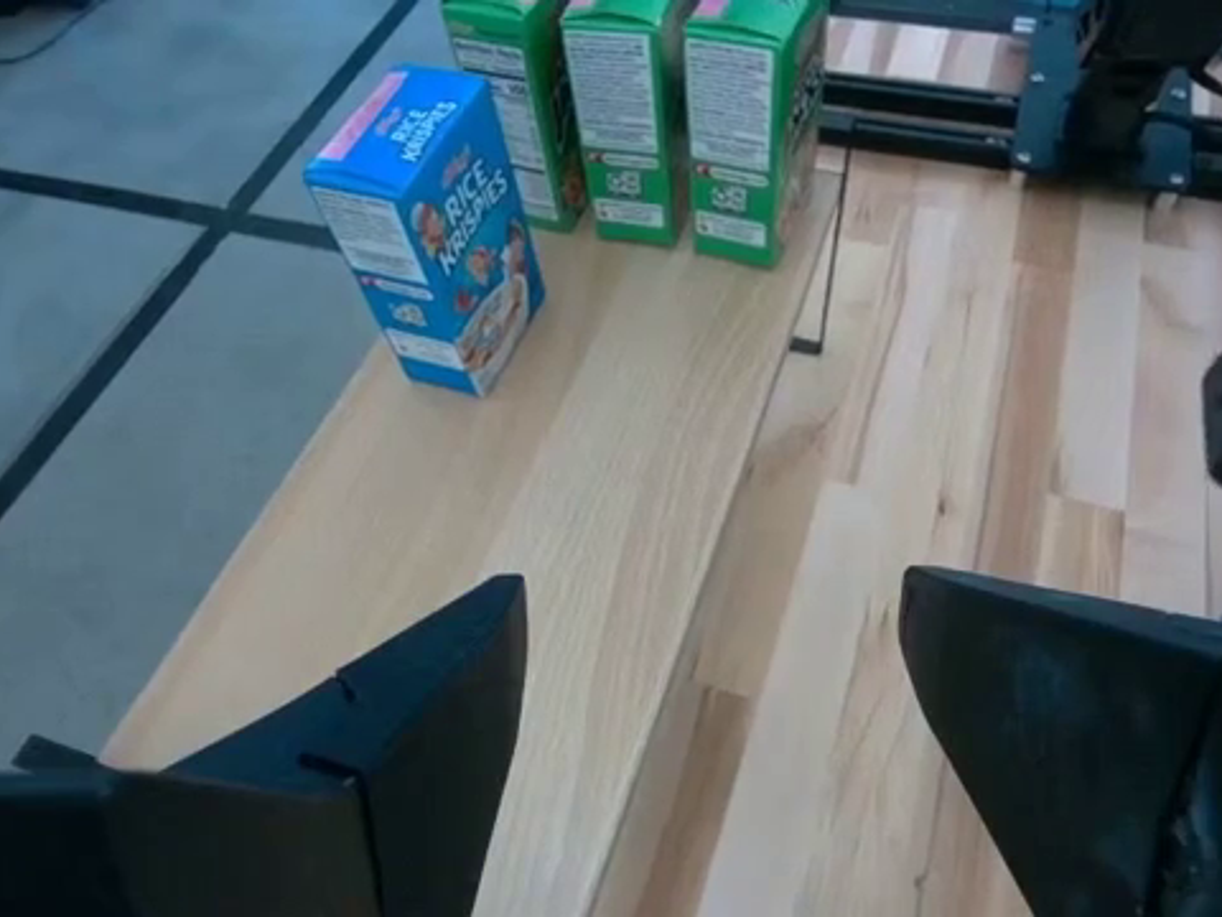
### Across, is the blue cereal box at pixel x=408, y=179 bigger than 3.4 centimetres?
Yes

